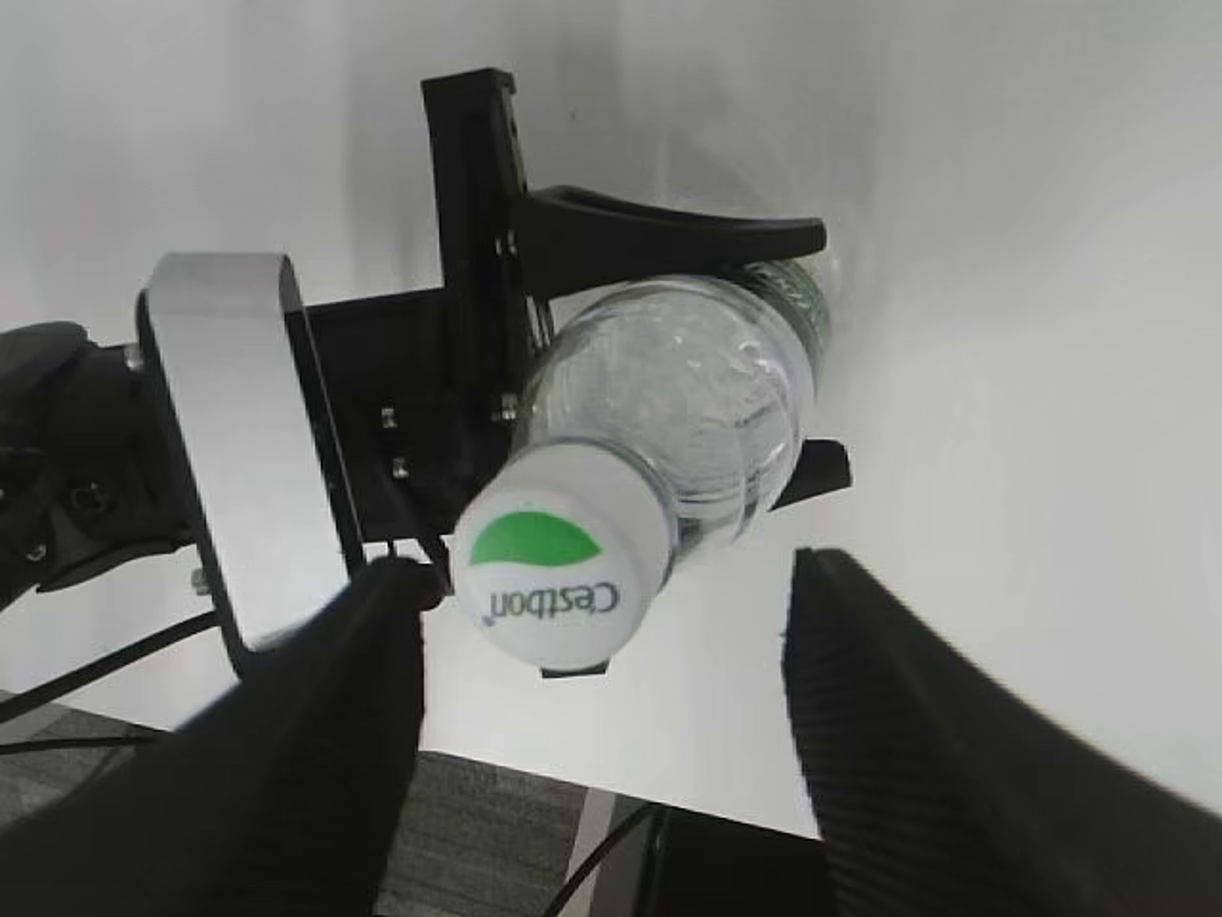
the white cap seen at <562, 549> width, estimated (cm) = 3.0
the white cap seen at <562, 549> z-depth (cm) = 13.7
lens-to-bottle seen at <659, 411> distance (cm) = 18.6
